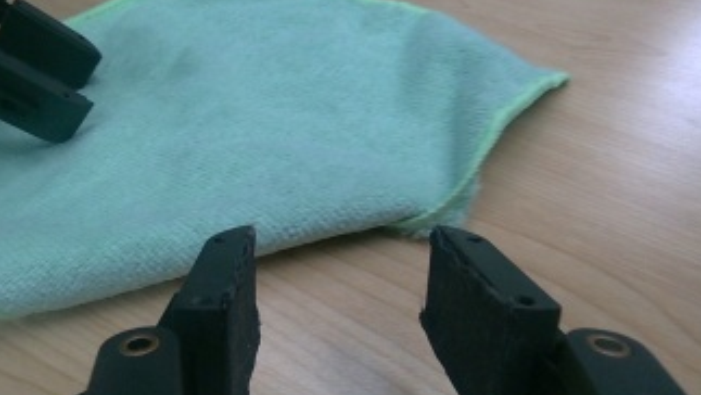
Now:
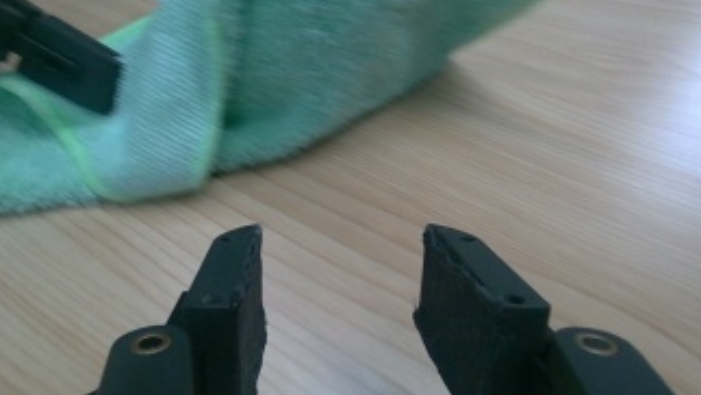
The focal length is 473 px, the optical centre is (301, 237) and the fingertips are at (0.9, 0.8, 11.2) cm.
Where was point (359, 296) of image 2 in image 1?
[358, 288]
